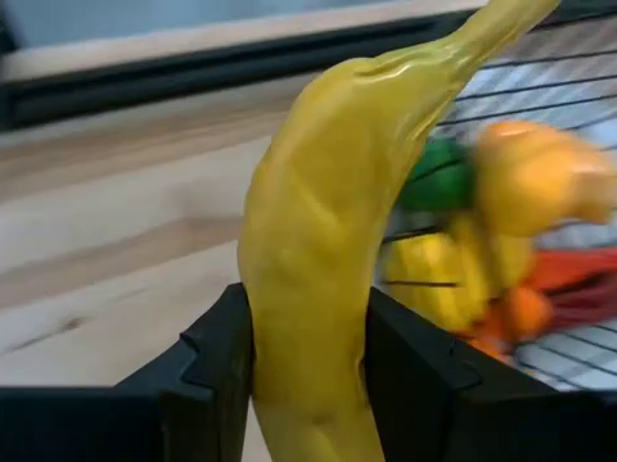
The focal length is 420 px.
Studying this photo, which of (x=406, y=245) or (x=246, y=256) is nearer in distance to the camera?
(x=246, y=256)

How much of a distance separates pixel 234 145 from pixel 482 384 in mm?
228

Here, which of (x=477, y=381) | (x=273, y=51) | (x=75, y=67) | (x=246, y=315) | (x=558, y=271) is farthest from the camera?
(x=558, y=271)

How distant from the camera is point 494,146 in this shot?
0.266m

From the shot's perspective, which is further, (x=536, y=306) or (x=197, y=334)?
(x=536, y=306)

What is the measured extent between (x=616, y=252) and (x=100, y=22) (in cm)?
40.2

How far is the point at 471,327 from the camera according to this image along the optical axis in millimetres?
275

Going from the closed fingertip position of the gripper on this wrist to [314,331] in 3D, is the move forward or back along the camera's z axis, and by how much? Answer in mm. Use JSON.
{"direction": "back", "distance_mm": 21}

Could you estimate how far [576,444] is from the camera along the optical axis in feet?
0.138

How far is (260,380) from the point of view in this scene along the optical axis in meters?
0.092

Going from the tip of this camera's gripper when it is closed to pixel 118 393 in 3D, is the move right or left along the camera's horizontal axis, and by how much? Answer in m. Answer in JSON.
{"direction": "left", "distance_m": 0.017}

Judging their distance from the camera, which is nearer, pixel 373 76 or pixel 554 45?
pixel 373 76

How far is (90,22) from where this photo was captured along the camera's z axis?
0.239m

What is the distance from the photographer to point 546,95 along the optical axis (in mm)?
364

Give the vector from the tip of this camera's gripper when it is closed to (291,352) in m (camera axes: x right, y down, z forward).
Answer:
(-0.005, 0.006, -0.020)

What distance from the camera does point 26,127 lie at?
216 millimetres

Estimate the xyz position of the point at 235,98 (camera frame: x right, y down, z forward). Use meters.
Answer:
(-0.048, -0.087, 0.269)

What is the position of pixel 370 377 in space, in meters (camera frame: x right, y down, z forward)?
(0.014, 0.033, 0.094)

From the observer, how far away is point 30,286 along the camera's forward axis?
0.691ft

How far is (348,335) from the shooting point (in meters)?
0.091

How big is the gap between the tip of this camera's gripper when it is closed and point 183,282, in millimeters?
152

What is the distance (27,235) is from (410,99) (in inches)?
8.50

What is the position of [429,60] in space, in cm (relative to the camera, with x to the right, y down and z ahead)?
(2.6, -3.7, 9.2)

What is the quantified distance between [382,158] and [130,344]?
0.641 feet

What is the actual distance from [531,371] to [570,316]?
5.0 cm

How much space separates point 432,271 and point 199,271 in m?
0.138

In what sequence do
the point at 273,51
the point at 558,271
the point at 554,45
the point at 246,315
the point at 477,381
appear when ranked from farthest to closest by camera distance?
the point at 554,45, the point at 558,271, the point at 273,51, the point at 246,315, the point at 477,381
